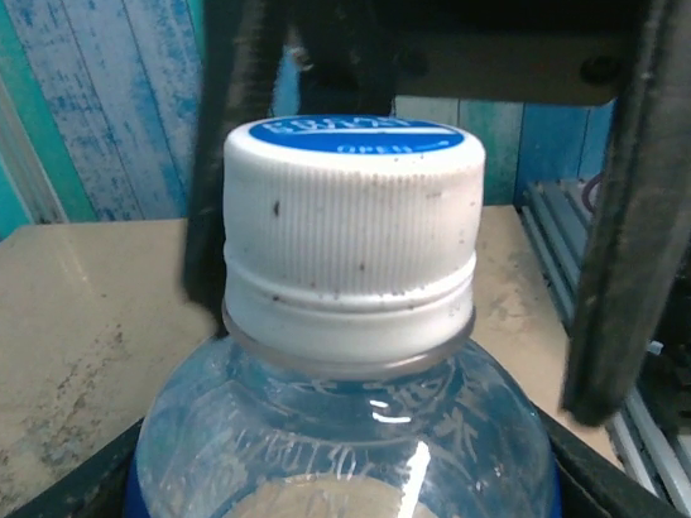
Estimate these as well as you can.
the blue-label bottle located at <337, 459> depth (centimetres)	6.0
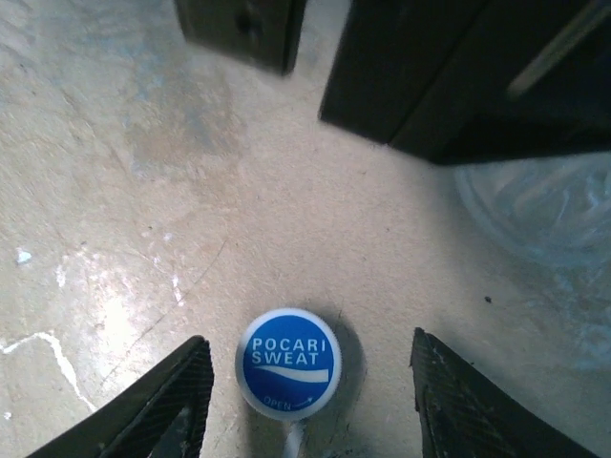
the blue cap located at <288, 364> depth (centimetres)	10.0
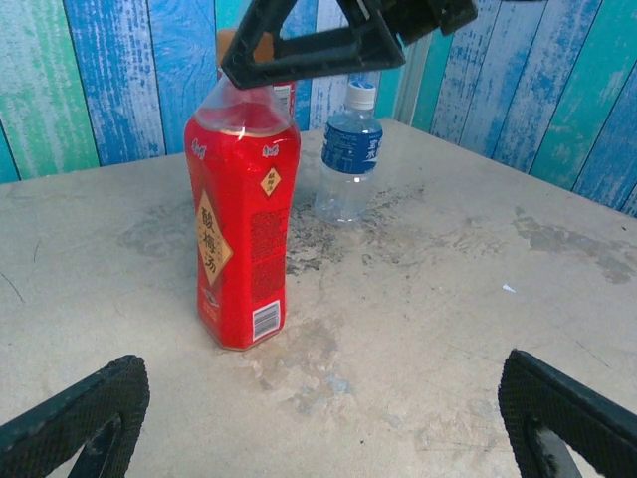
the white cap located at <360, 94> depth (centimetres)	39.5
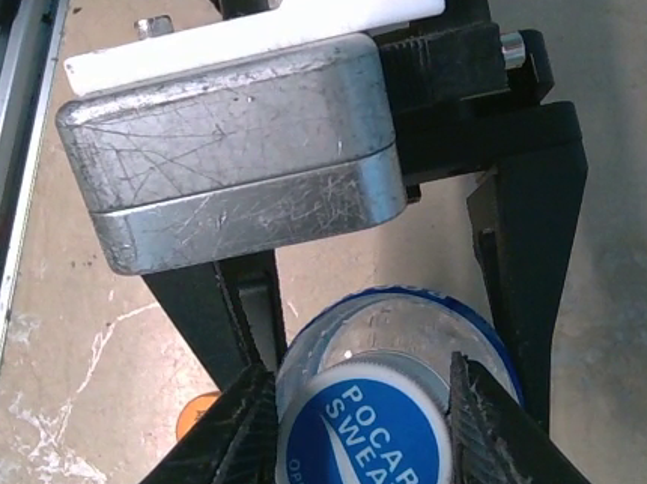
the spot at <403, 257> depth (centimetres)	26.8
